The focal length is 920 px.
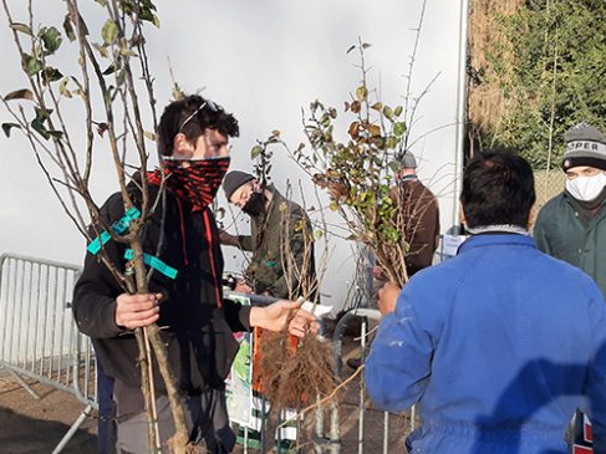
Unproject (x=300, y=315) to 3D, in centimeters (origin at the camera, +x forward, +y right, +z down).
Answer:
(340, -1, 33)

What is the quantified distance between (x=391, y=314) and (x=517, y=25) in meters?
19.1

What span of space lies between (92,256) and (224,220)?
6.53m

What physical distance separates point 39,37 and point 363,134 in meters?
3.41

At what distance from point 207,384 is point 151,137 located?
88 centimetres

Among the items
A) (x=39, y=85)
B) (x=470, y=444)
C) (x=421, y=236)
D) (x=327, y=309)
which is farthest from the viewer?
(x=421, y=236)

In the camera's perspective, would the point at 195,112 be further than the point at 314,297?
No

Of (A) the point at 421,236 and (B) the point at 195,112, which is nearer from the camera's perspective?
(B) the point at 195,112

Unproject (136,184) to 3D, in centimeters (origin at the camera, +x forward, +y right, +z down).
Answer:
(308, -56, -14)

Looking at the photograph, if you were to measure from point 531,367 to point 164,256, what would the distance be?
1.31 metres

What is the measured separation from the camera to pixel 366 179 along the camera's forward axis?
18.5 ft

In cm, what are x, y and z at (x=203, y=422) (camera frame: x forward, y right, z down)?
(319, -35, 69)

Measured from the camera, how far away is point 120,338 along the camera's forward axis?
3.05 meters

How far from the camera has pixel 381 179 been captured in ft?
19.5

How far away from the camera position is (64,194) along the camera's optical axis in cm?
894

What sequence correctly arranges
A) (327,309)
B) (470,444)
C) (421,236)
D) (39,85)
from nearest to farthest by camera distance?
1. (470,444)
2. (39,85)
3. (327,309)
4. (421,236)

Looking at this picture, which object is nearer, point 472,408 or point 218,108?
point 472,408

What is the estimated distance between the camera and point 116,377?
10.1ft

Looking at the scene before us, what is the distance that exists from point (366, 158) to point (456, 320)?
3446mm

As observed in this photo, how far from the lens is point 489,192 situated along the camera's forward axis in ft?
8.56

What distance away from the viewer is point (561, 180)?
50.6 ft

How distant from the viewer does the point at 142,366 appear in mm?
2819

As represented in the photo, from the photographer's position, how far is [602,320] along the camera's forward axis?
2.54 m
